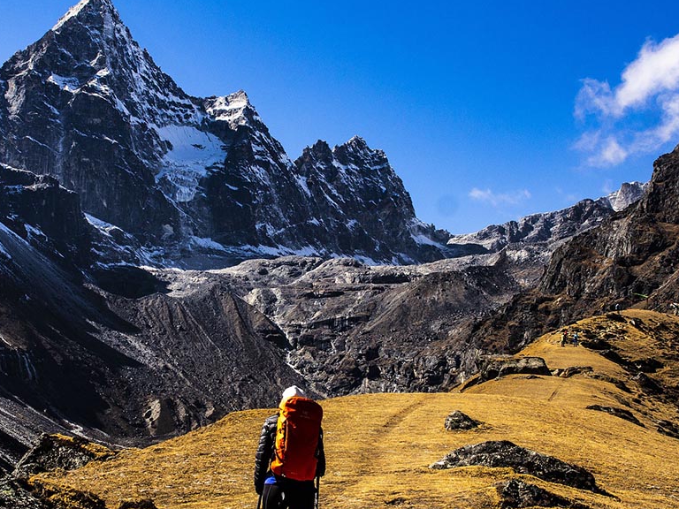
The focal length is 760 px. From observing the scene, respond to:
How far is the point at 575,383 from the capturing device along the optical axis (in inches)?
1703

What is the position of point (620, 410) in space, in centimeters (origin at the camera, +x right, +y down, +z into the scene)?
(1347, 750, 3673)

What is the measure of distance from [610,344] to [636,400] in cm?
1513

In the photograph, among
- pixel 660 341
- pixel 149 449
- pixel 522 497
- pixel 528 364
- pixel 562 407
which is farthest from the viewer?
pixel 660 341

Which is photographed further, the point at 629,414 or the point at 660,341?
the point at 660,341

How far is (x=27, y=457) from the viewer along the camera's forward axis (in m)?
22.5

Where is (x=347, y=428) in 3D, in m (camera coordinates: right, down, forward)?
(0.27, 6.50, 28.32)

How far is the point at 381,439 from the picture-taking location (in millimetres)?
26222

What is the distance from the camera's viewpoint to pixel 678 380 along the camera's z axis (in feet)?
162

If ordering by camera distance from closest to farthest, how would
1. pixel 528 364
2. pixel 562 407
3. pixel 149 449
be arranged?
pixel 149 449
pixel 562 407
pixel 528 364

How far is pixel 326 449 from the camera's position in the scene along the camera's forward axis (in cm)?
2441

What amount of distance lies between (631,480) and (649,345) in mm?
38868

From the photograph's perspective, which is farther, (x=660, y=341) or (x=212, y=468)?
(x=660, y=341)

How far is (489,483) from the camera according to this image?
1775 cm

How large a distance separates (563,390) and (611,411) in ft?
15.5

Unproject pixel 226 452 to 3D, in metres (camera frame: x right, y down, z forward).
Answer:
(-3.42, 6.02, 22.84)

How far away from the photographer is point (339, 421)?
29.9 m

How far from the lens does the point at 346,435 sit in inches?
1058

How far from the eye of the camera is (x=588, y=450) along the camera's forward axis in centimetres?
2465

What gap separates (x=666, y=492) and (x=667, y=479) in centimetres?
171

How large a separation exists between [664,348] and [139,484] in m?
46.8

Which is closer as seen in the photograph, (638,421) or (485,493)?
(485,493)

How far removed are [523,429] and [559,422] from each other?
3.52 meters
